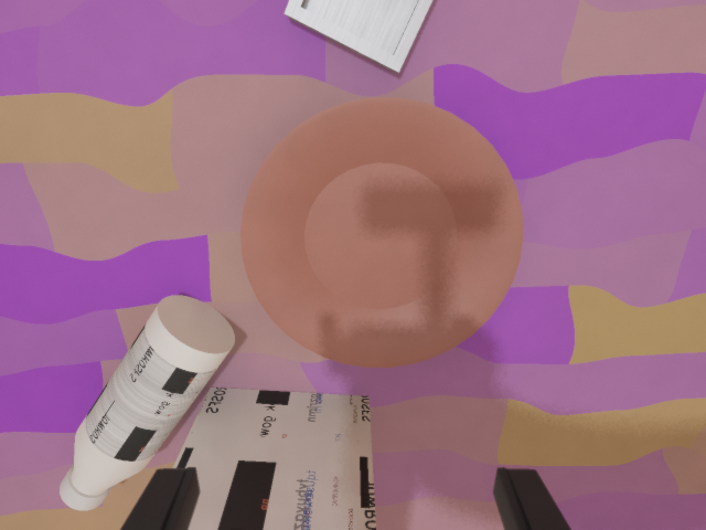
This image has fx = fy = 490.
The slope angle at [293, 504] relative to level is 90°.
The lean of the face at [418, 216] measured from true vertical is 90°.
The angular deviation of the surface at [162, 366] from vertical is 83°.
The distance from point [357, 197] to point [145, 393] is 16.2cm.
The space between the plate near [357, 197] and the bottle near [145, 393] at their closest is 2.5cm.
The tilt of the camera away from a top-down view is 20°.
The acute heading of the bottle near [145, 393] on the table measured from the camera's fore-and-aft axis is 36°.
